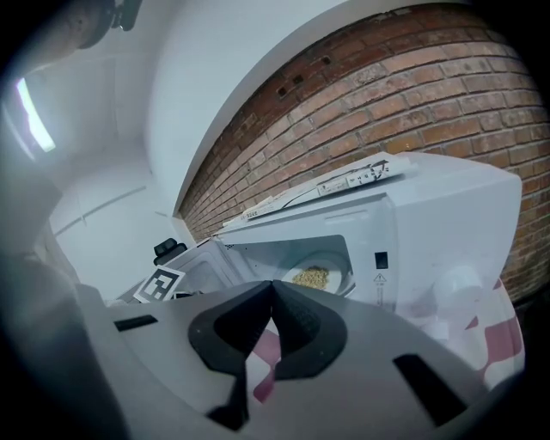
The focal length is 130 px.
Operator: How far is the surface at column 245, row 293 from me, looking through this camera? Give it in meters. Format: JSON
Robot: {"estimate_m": 0.079}
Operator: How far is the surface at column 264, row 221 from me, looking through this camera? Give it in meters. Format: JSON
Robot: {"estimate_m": 0.173}
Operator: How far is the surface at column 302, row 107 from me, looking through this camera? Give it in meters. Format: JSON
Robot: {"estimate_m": 0.367}
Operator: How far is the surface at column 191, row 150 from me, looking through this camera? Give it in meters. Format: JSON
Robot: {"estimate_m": 0.632}
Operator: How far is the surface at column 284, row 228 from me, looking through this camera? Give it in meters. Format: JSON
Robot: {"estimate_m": 0.154}
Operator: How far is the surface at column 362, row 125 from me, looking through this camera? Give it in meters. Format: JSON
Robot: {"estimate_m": 0.296}
